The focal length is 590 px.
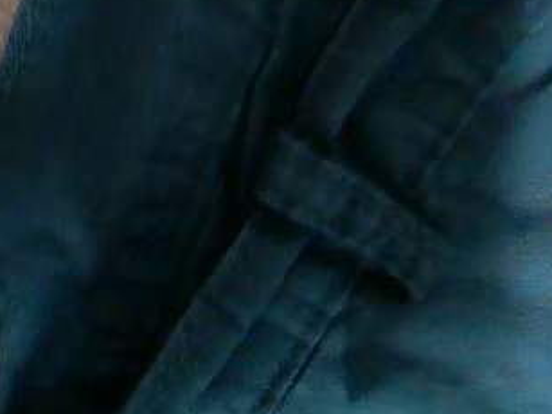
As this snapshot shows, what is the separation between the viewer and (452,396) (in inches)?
5.67

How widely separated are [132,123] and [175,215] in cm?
1.9

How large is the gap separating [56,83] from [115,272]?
0.035 meters

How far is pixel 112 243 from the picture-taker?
0.103 meters

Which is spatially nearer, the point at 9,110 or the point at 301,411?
the point at 9,110

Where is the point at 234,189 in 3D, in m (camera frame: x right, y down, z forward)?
(-0.008, -0.003, 0.110)

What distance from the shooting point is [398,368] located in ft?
0.440

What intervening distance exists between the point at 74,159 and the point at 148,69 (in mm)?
20

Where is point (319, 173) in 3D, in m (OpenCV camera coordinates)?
(0.007, -0.006, 0.113)

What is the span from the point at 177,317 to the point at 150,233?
0.017 m

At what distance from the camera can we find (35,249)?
98mm

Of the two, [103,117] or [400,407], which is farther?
[400,407]

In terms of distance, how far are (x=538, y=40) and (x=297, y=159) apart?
5.4cm

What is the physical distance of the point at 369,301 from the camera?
0.416ft

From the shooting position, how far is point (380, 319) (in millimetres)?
129

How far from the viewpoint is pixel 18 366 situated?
10.0 centimetres

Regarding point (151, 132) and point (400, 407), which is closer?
point (151, 132)

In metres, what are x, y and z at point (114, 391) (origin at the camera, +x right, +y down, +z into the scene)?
(-0.032, 0.036, 0.108)

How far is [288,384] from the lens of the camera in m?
0.120

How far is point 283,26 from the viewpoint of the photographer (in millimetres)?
105
